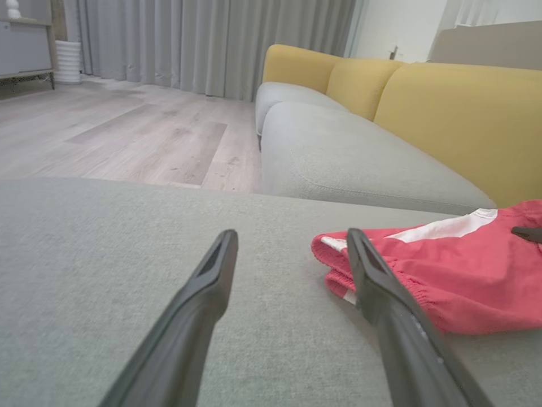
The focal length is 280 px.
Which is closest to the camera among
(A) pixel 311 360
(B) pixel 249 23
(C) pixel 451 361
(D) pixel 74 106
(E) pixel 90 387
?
(C) pixel 451 361

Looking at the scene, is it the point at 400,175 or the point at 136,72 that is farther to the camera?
the point at 136,72

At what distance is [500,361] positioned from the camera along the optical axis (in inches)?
7.23

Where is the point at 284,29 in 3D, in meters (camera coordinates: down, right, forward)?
(-1.927, 0.150, 3.105)

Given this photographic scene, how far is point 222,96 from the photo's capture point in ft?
11.082

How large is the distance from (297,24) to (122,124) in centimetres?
230.7

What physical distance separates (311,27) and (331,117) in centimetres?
256.4

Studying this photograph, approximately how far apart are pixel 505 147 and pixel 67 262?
37.65 inches

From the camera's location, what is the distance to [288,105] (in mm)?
1328

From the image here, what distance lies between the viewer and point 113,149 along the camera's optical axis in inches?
56.14

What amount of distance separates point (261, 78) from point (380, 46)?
145.6 cm

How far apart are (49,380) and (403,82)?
154.4 centimetres

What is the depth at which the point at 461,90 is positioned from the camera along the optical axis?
0.912 metres

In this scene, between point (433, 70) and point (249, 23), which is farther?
point (249, 23)

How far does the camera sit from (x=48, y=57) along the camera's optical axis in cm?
219.4

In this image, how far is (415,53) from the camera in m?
1.751

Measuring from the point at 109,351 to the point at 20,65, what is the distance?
2629 mm

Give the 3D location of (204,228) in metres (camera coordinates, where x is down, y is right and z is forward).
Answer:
(0.026, -0.068, 0.289)

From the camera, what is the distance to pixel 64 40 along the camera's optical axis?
2530 millimetres

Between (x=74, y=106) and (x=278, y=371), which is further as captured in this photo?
(x=74, y=106)

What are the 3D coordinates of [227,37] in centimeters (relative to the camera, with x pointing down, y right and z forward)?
(-182.7, -47.6, 312.3)

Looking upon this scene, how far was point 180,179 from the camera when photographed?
1.233 meters

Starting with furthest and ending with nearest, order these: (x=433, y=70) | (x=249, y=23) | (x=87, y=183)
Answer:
1. (x=249, y=23)
2. (x=433, y=70)
3. (x=87, y=183)
